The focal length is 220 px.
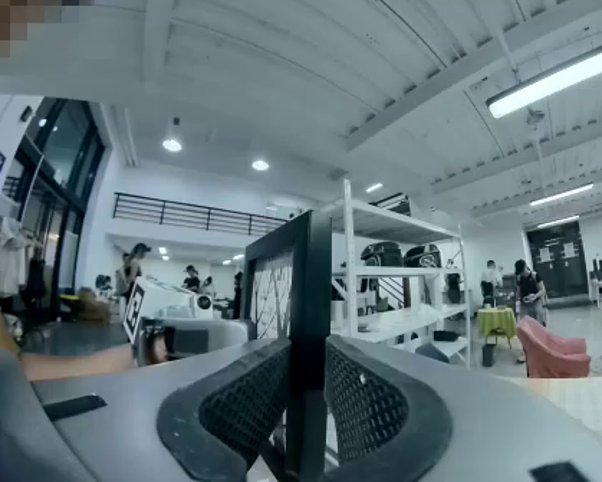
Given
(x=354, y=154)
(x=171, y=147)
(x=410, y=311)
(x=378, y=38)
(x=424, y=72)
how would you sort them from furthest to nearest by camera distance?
(x=171, y=147), (x=354, y=154), (x=410, y=311), (x=424, y=72), (x=378, y=38)

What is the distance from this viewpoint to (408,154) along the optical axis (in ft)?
8.009

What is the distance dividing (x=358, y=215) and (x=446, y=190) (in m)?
2.401

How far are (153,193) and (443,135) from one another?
7428 mm

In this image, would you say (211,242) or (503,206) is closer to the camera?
(503,206)

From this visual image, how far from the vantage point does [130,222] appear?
565.8cm

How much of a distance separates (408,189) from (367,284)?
1.638 m

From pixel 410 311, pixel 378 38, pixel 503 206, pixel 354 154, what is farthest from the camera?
pixel 503 206

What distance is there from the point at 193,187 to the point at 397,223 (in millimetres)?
6717

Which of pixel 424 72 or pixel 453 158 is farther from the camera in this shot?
pixel 453 158

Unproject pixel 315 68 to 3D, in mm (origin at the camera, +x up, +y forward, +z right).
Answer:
(1310, 1368, 106)

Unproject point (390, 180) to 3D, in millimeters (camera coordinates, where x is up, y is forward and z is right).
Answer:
(800, 2690, 1189)

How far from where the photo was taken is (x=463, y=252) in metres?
2.258

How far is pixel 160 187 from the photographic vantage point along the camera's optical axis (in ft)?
19.965

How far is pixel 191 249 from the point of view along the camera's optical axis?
7.063m

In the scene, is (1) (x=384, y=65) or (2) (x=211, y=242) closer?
(1) (x=384, y=65)

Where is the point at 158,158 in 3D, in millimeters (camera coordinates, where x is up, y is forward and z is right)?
(2510, 5769, -4439)

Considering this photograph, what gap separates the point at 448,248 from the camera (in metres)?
5.418

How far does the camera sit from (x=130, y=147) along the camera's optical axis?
4910 millimetres

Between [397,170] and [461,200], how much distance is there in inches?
88.07

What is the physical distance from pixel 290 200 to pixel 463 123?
22.115 feet

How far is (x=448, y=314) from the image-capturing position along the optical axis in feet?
5.817

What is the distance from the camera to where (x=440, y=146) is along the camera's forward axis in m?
2.216
